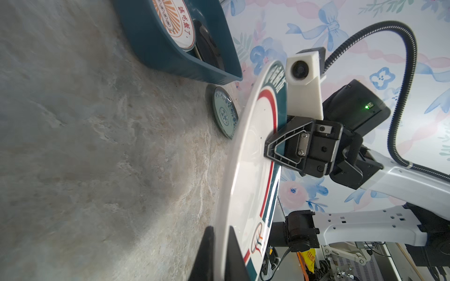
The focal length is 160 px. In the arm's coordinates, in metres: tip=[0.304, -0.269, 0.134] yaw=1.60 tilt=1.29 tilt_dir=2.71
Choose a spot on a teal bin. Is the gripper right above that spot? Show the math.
Teal bin: at (158, 52)
Where the gripper would land: (115, 239)
Offset right in the image ≈ -0.039 m (measured in the arm's xy plane; from this camera angle, the point appears right of the landing spot)
Offset up in the image ≈ 0.202 m
Image right, in the arm's axes = (cos(yaw), sin(yaw)) = (cos(1.60), sin(1.60)) = (-0.029, 1.000)
Image up, in the arm's axes = (-sin(yaw), cos(yaw)) = (-1.000, -0.029)
Move = offset right × image right + offset up × image up = -0.039 × (-0.029, 1.000) + 0.202 × (-1.000, -0.029) = (-0.201, -0.045) m
Goal = tip + move = (0.304, -0.269) + (-0.201, -0.045) = (0.103, -0.314) m
Length of the move = √((-0.201)² + (-0.045)²) = 0.206 m
Lined up (within 0.02 m)? 0.206 ≥ 0.02, so no
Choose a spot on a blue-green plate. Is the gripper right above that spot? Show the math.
Blue-green plate: at (225, 113)
Where the gripper would land: (115, 239)
Offset right in the image ≈ 0.206 m
Offset up in the image ≈ 0.309 m
Image right, in the arm's axes = (cos(yaw), sin(yaw)) = (cos(1.60), sin(1.60)) = (-0.029, 1.000)
Image up, in the arm's axes = (-sin(yaw), cos(yaw)) = (-1.000, -0.029)
Move = offset right × image right + offset up × image up = 0.206 × (-0.029, 1.000) + 0.309 × (-1.000, -0.029) = (-0.315, 0.197) m
Goal = tip + move = (0.304, -0.269) + (-0.315, 0.197) = (-0.011, -0.072) m
Length of the move = √((-0.315)² + 0.197²) = 0.372 m
Lined up (within 0.02 m)? 0.372 ≥ 0.02, so no
